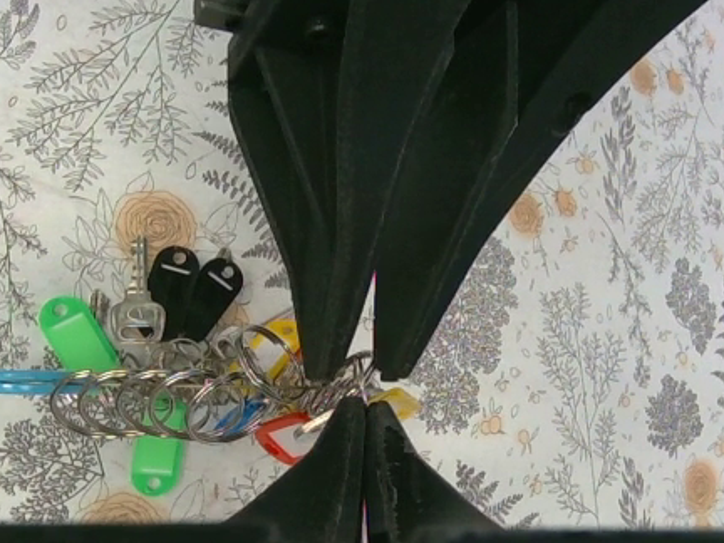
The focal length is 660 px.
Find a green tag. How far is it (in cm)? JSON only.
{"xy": [71, 329], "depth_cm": 29.4}
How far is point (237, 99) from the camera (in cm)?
16.4
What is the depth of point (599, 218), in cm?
46.7
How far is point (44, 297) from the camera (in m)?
0.295
